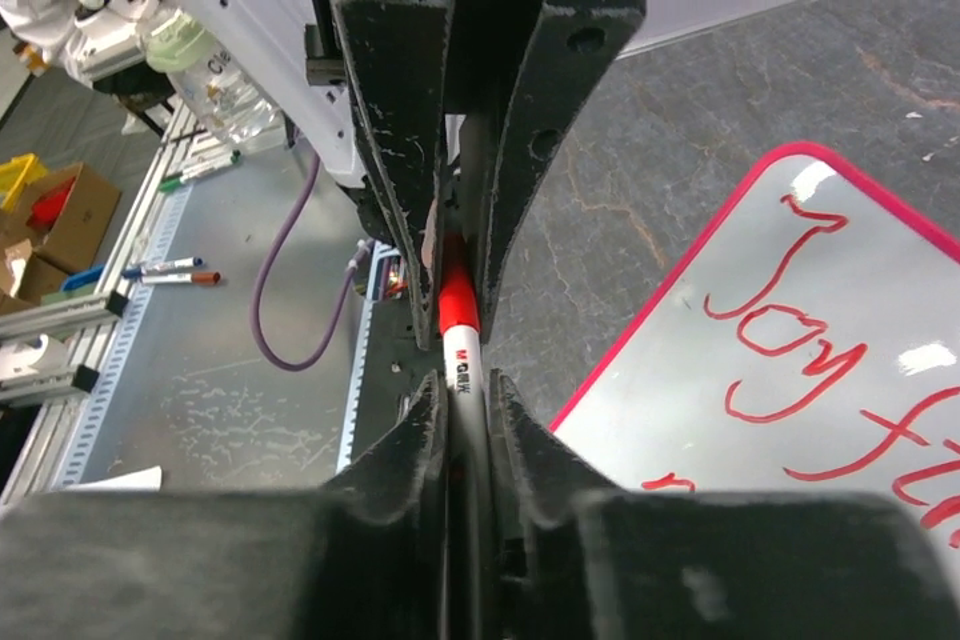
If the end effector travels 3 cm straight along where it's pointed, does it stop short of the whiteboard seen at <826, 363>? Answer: yes
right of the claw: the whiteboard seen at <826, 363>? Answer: yes
